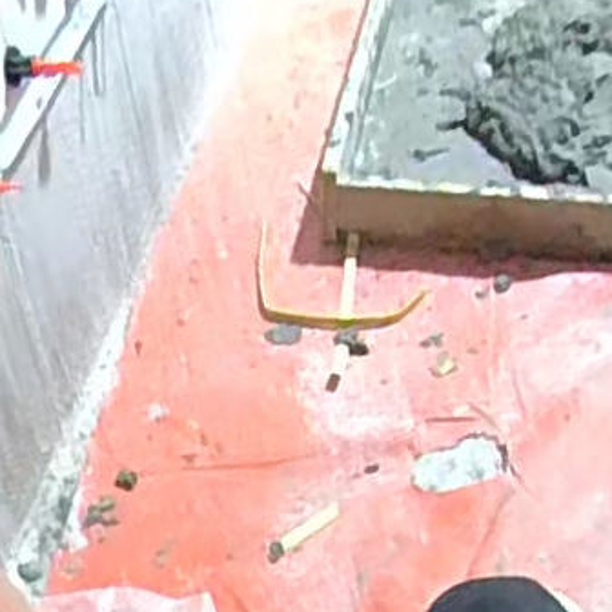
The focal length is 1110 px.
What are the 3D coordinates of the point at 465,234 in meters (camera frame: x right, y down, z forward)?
(0.188, -0.084, 1.320)

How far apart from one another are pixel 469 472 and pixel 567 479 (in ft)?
0.31

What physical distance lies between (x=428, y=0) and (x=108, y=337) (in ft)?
2.73

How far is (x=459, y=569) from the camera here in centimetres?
100.3

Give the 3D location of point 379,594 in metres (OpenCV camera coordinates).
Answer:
(0.066, 0.260, 0.987)

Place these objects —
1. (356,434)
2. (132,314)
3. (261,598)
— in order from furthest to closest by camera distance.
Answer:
(132,314), (356,434), (261,598)

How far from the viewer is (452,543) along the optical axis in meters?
1.02

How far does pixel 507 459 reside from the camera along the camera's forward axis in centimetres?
108.5

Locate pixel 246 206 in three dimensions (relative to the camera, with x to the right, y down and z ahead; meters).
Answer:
(-0.074, -0.124, 1.408)

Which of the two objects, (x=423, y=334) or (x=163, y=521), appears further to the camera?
(x=423, y=334)

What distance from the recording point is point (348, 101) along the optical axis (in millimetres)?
1424

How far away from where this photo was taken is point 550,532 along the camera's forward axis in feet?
3.40

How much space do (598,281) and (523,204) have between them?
4.94 inches

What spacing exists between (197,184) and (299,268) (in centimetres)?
20.9

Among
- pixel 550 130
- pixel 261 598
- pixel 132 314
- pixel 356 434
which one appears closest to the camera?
pixel 261 598

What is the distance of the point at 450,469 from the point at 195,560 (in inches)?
10.30

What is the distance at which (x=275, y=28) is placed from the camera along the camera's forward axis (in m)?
1.73

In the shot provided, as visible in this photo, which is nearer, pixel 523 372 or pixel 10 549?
pixel 10 549

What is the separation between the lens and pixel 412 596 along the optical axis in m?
0.98

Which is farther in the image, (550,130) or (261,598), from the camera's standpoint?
(550,130)

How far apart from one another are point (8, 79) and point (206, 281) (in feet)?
1.50

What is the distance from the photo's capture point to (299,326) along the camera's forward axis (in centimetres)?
125.0

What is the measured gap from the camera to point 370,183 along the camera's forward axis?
1.34 m
